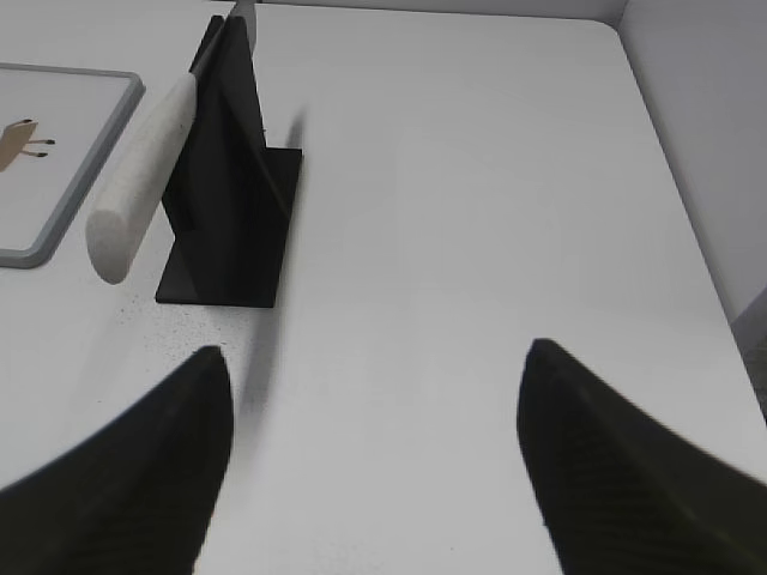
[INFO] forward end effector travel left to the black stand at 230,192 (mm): 267
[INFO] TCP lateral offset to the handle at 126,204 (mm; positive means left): +104
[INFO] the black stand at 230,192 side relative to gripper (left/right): left
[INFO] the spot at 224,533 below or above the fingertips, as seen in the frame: below
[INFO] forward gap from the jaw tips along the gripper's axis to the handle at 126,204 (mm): 139
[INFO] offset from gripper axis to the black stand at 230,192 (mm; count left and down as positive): +91, +41
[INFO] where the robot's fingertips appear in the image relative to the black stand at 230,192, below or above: below
